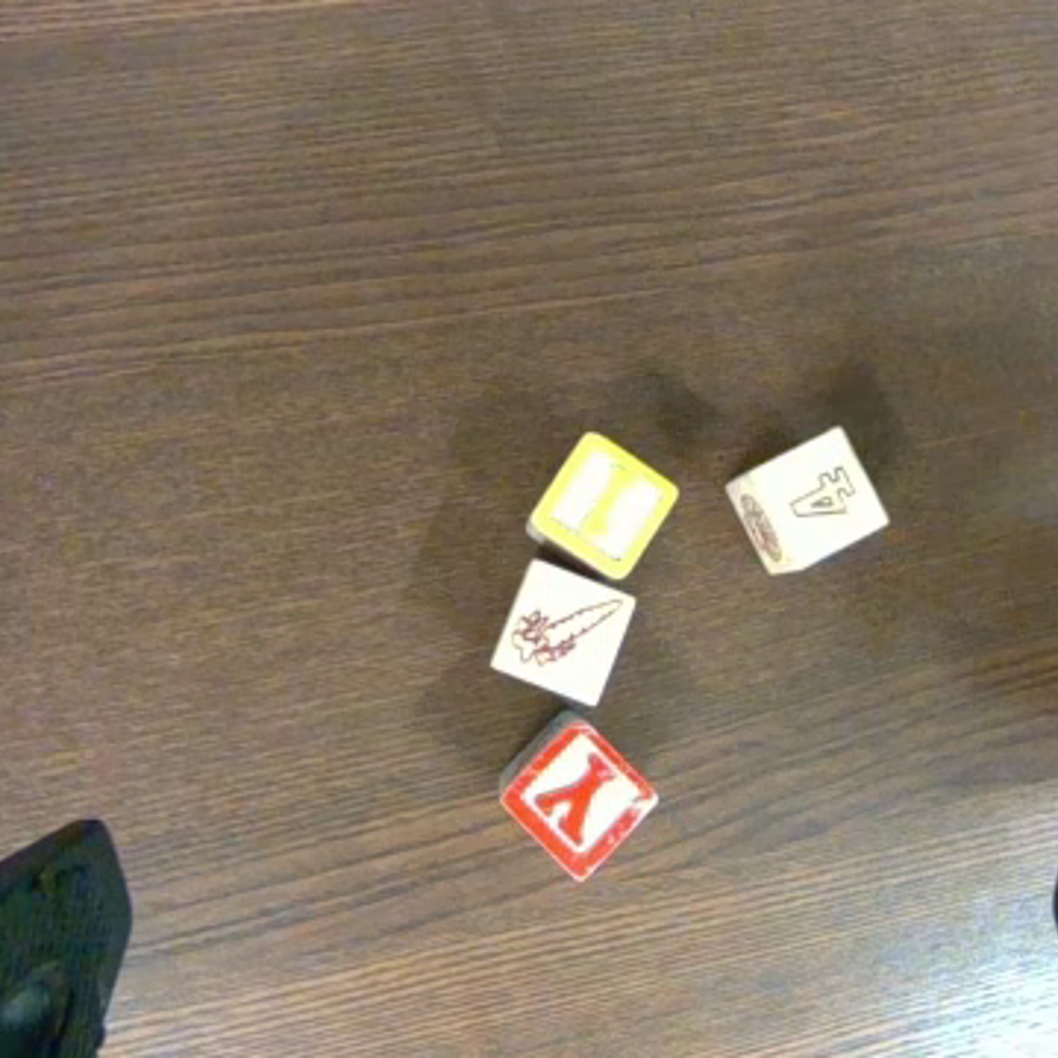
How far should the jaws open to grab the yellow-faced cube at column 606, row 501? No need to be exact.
It's about 3 centimetres across.
